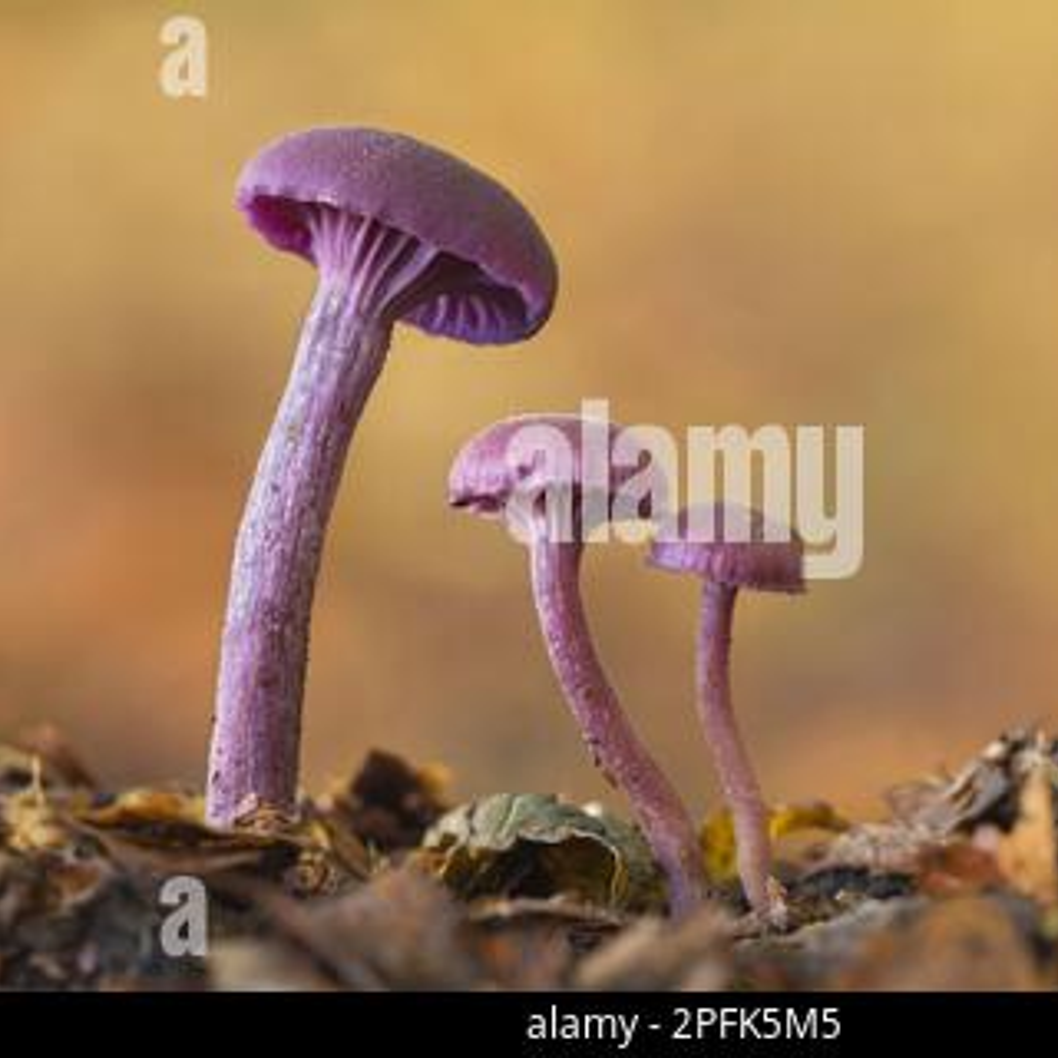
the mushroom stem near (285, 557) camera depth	24.4 centimeters
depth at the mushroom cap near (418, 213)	23.3 centimeters
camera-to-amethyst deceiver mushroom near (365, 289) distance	25.1 centimeters
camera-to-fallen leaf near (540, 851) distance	23.4 centimeters
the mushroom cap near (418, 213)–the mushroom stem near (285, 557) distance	4.2 centimeters
